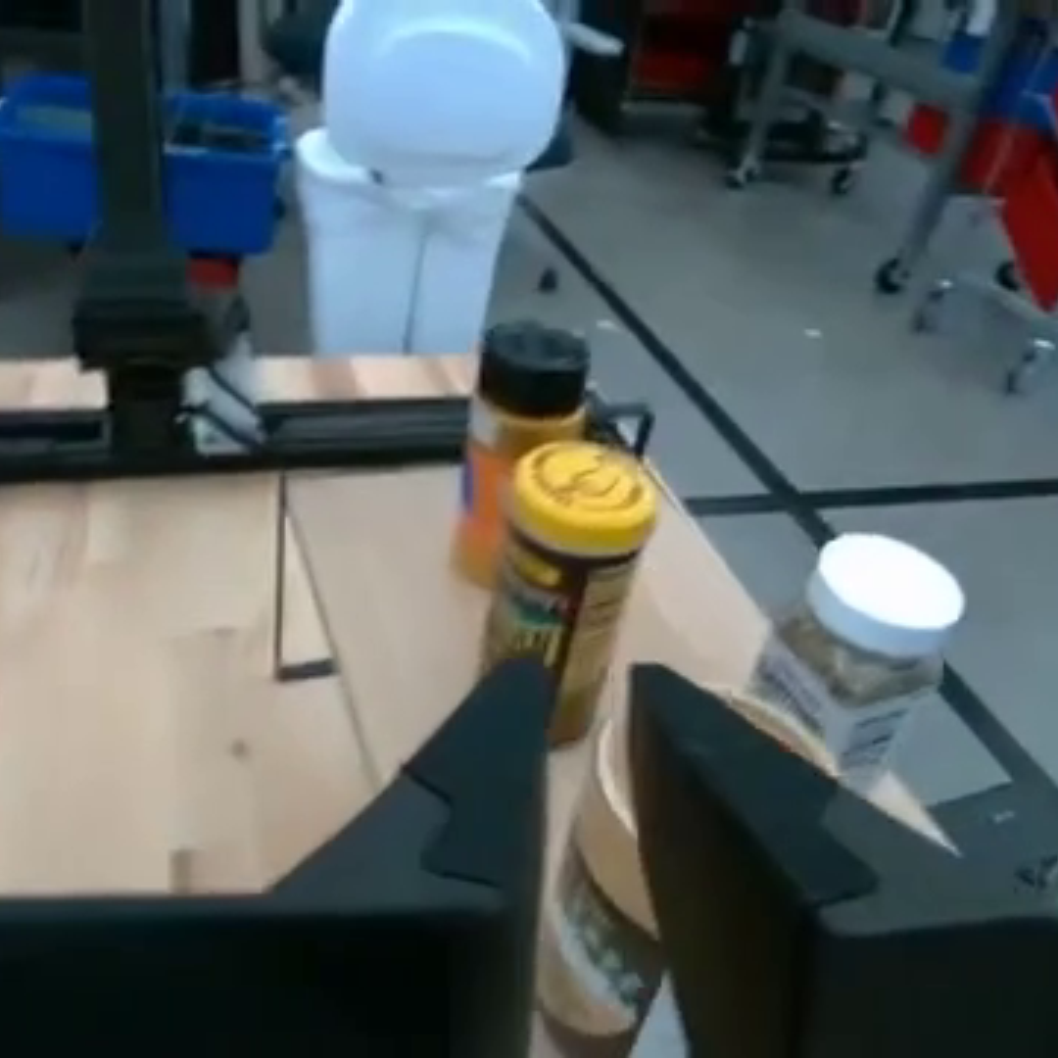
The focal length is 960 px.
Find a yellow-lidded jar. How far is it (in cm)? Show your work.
Position in the image: (586, 495)
Edges: (502, 572), (623, 607)
Size in pixels = √((623 − 502)² + (607 − 572)²) = 126 px
True size ≈ 4.3 cm
Depth = focal length × true size / size in pixels = 960 × 4.3 / 126 = 32.8 cm
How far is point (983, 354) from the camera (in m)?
3.043
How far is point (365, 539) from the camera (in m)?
0.448
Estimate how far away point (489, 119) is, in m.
1.725
